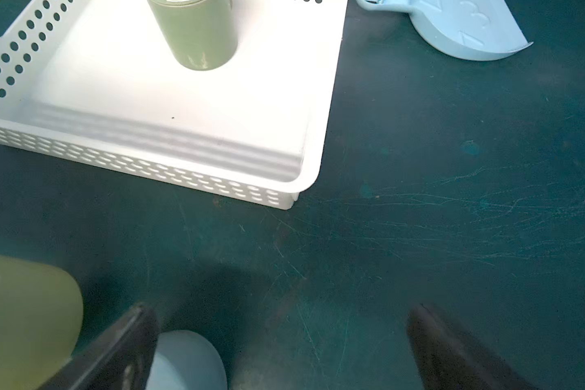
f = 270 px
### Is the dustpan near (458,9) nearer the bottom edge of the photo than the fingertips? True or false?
False

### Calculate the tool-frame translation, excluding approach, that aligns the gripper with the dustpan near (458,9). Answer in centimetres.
Right 22.3 centimetres and up 10.3 centimetres

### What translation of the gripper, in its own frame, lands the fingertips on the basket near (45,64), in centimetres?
Left 27.4 centimetres, up 4.9 centimetres and forward 26.9 centimetres

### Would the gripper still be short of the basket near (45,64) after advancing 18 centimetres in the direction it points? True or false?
True

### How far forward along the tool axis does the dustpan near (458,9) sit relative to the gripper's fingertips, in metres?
0.338 metres

